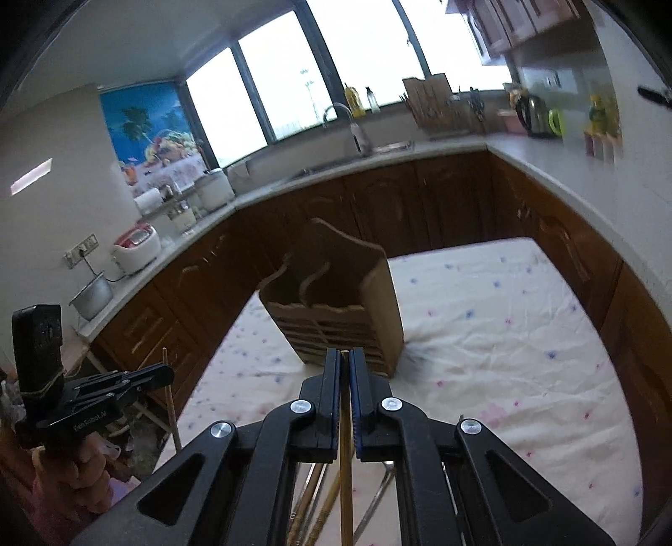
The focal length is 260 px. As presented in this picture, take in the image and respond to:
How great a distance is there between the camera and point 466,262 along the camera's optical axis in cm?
43.2

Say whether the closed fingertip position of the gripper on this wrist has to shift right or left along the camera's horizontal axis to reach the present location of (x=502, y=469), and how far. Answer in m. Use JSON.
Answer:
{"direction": "right", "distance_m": 0.040}

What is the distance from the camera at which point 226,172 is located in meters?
1.908

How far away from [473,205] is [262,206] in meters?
1.137

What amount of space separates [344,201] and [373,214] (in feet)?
0.528

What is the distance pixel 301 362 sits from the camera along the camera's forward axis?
14.85 inches

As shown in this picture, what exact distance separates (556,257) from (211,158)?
8.445 ft

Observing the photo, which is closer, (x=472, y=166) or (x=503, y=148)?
(x=503, y=148)

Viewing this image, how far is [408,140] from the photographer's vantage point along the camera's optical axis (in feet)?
4.689

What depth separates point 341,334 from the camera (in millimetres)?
288

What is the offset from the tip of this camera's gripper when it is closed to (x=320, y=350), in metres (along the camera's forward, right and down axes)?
(0.203, -0.028, 0.046)

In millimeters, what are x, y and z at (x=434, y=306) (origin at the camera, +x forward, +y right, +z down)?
(377, 142, 28)

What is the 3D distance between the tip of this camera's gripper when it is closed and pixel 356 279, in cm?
18.2

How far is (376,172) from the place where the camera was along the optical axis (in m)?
1.124

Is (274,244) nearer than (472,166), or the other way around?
(472,166)

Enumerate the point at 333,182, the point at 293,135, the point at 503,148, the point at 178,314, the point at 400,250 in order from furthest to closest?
the point at 293,135, the point at 400,250, the point at 333,182, the point at 178,314, the point at 503,148

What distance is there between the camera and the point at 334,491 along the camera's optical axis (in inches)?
8.02

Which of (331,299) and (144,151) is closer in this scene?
(331,299)

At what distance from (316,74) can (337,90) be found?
0.748 ft

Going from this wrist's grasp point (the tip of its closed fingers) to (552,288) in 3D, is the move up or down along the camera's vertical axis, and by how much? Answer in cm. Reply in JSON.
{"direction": "up", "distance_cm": 3.6}

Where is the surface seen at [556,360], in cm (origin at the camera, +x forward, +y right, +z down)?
(22.1, 25.9, 8.7)

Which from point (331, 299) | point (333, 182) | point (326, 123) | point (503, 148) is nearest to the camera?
point (331, 299)

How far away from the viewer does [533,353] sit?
24.5 centimetres

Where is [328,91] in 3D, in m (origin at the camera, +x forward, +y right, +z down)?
(1.483, -0.090, -1.432)

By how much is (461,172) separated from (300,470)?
1.217 m

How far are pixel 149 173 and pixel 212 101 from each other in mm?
886

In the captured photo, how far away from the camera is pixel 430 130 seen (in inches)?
49.03
